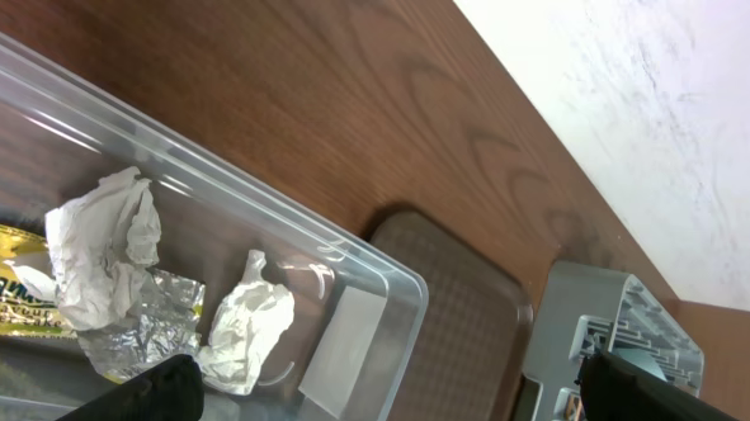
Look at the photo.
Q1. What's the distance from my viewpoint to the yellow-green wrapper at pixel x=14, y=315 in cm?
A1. The camera sees the yellow-green wrapper at pixel x=14, y=315 at a depth of 21.5 centimeters.

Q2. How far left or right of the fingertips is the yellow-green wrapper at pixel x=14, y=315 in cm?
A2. Laterally, the yellow-green wrapper at pixel x=14, y=315 lies away from the gripper tips by 19.7 centimeters to the left.

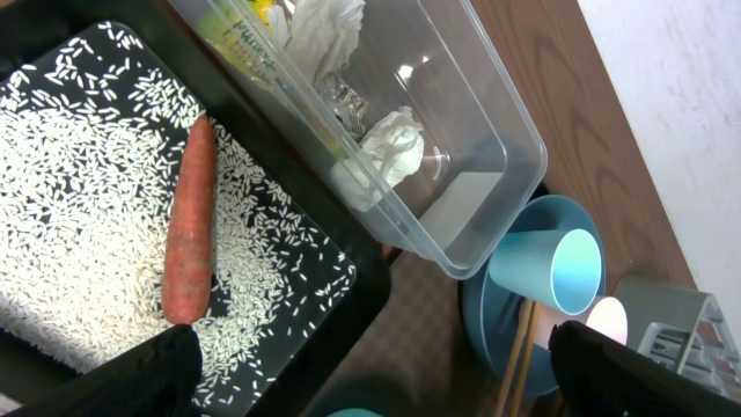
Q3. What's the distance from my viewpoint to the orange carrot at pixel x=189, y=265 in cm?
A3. The camera sees the orange carrot at pixel x=189, y=265 at a depth of 22.6 centimeters.

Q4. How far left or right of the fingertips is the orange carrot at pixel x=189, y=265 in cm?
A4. Laterally, the orange carrot at pixel x=189, y=265 lies away from the gripper tips by 11.1 centimeters to the left.

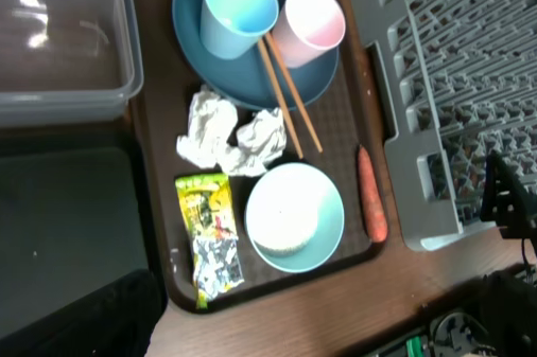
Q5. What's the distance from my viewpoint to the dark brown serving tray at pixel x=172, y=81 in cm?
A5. The camera sees the dark brown serving tray at pixel x=172, y=81 at a depth of 38.7 centimeters.

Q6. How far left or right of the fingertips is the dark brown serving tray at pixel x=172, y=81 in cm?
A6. Laterally, the dark brown serving tray at pixel x=172, y=81 lies away from the gripper tips by 16.6 centimeters to the left.

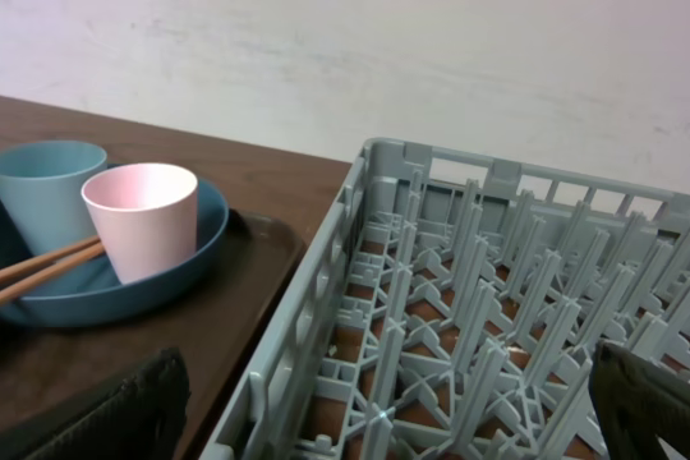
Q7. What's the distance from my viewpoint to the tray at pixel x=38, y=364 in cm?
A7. The camera sees the tray at pixel x=38, y=364 at a depth of 26.4 centimeters.

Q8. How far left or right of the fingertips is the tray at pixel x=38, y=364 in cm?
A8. Laterally, the tray at pixel x=38, y=364 lies away from the gripper tips by 22.0 centimeters to the left.

